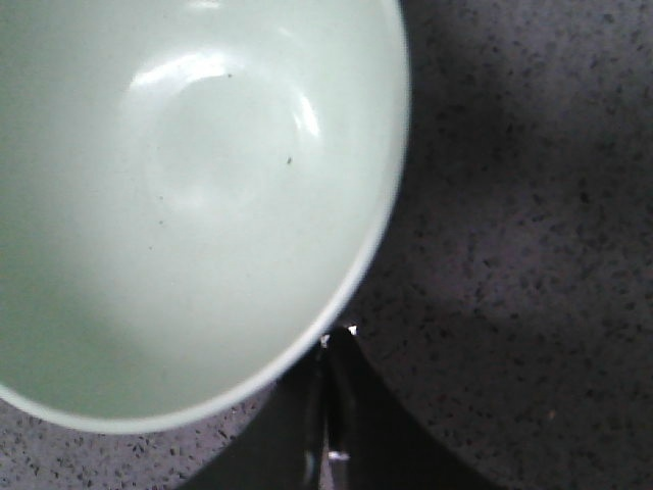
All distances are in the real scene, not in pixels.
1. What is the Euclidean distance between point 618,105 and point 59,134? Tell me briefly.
They're about 6.3 inches apart.
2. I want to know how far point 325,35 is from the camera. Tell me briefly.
Maybe 5.4 inches.
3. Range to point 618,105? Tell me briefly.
Estimated at 5.3 inches.
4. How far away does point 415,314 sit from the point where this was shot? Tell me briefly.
Estimated at 5.7 inches.
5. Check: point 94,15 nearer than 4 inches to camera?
No
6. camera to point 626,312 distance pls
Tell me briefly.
Roughly 5.2 inches from the viewpoint.
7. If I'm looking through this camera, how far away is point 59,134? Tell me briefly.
The depth is 6.1 inches.
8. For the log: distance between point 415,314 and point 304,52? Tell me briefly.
Estimated: 3.3 inches.
